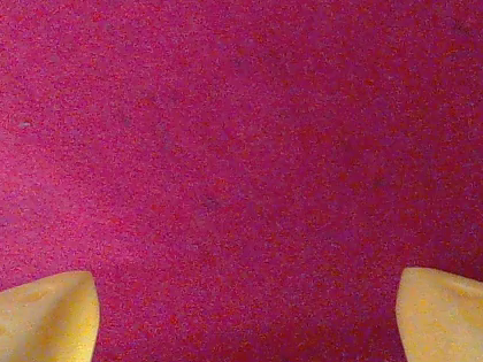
Lining up the fingers on the red cloth at (244, 76) means moving them 0.0 centimetres left and 3.6 centimetres up.
Measured along the approach axis, the fingertips are short of the red cloth at (244, 76) by 3.2 centimetres.
